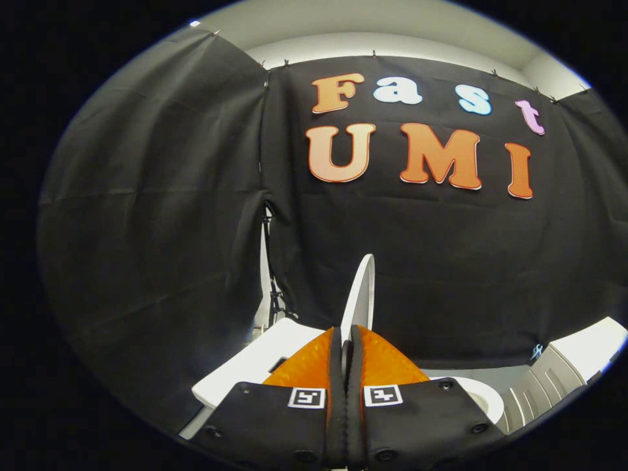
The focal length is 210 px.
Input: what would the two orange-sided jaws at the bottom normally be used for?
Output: gripping and picking things up
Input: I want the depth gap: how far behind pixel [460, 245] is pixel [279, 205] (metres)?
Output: 0.386
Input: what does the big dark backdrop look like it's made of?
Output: it looks like it's made of fabric.
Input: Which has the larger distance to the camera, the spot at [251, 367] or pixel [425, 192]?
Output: pixel [425, 192]
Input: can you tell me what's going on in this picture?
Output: a fisheye view shows a gripper with orange-sided jaws in front of a thin upright white piece, with other white objects around it and colorful letters on a dark backdrop.
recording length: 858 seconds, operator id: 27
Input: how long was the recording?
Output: the recording was 858 seconds long.
